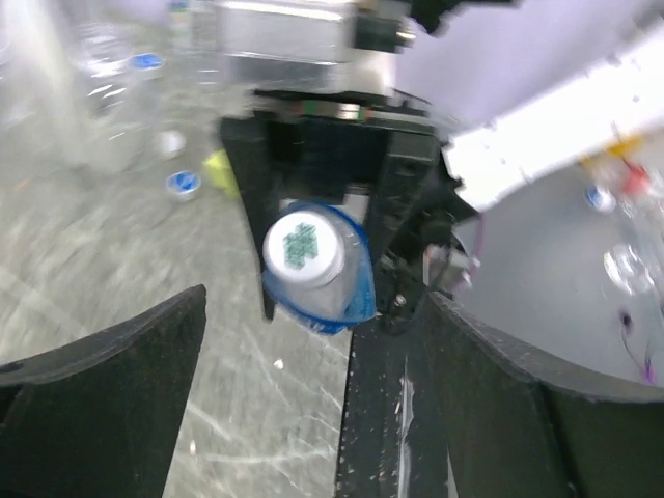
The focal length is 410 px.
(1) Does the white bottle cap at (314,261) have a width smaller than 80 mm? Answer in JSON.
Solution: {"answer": true}
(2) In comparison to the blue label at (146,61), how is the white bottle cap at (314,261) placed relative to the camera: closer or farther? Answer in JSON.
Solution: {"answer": "closer"}
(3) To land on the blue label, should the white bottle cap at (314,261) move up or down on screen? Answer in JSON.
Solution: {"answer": "up"}
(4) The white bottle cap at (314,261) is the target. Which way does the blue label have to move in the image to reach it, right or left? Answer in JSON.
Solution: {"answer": "right"}
